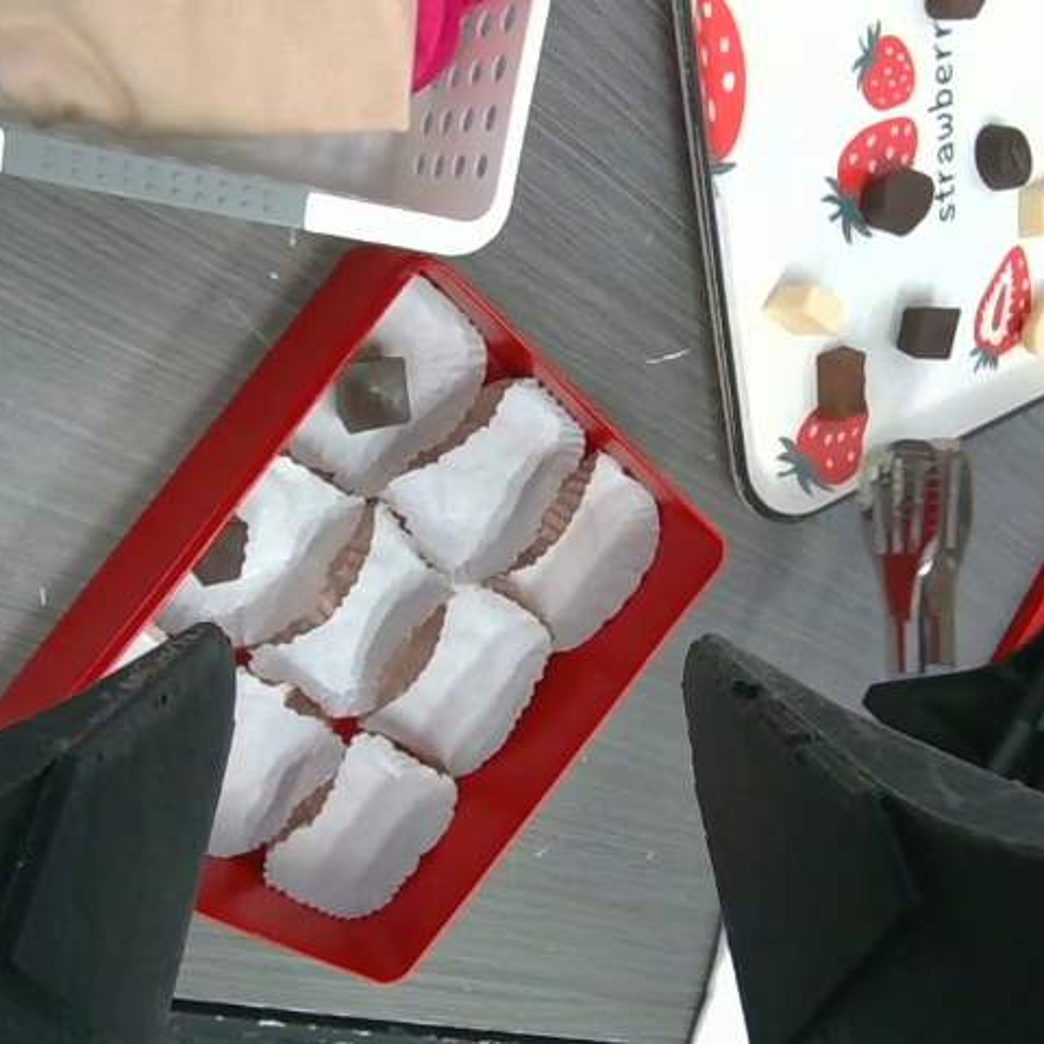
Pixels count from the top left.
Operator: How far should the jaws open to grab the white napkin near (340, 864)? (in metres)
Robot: Somewhere near 0.082 metres.
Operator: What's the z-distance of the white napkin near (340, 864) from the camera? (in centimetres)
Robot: I'd say 43.6 centimetres.
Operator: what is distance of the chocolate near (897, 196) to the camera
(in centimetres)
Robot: Depth: 45.1 centimetres.
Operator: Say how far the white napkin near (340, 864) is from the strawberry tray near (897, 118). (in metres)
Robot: Roughly 0.445 metres in a straight line.
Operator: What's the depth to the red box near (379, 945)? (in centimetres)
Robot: Roughly 42.6 centimetres.
